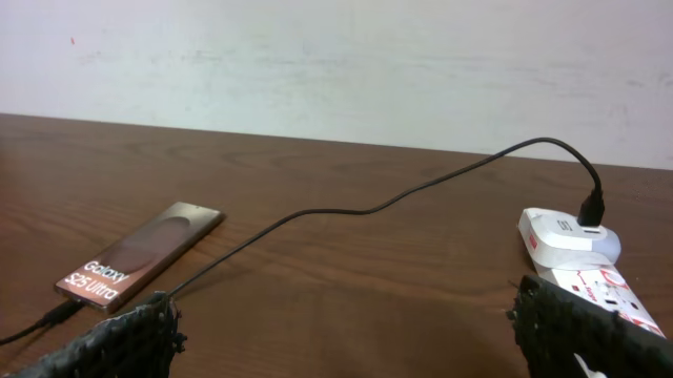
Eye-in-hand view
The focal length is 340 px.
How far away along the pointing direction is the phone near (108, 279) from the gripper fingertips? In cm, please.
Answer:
18.2
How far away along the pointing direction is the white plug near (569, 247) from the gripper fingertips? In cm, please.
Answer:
17.9
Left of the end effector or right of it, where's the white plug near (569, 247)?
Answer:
right
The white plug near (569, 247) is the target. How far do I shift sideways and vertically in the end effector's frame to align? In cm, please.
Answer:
20.7 to the right, 10.1 down
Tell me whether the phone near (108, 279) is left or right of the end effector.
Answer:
left
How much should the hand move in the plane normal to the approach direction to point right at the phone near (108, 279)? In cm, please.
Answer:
21.4 to the left, 14.2 down
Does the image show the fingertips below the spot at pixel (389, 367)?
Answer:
no
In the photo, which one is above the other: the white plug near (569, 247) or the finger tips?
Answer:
the white plug near (569, 247)
